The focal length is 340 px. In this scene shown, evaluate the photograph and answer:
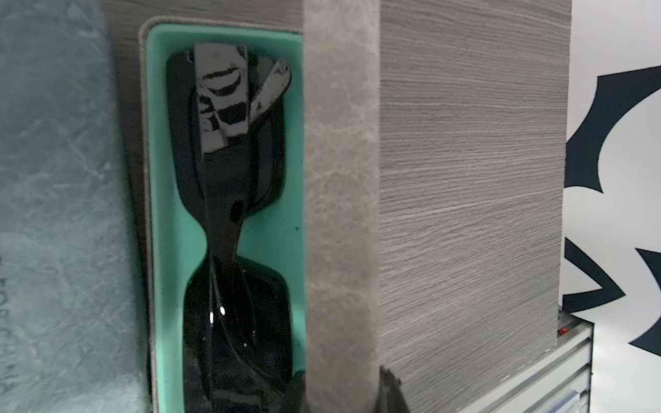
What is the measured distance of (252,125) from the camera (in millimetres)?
118

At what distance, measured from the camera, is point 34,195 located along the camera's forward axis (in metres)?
0.10

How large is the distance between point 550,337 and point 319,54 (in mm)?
368

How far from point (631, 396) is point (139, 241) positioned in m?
0.51

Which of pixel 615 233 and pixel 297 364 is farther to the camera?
pixel 615 233

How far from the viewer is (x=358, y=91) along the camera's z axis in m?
0.07

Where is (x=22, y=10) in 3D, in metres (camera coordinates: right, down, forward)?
(-0.082, -0.049, 0.096)

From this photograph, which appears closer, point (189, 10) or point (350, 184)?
point (350, 184)

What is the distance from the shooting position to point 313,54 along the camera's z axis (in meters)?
0.07

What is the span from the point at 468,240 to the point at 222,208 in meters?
0.19

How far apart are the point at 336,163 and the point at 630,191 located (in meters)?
0.42

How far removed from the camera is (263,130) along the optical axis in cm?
12.2

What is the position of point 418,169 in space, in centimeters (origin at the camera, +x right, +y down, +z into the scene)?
(5.6, -2.2, 21.3)

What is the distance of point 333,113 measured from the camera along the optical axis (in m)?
0.07

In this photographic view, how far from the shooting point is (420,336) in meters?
0.23

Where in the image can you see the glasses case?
(159, 228)

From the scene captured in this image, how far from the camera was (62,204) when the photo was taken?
105mm

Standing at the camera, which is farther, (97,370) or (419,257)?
(419,257)
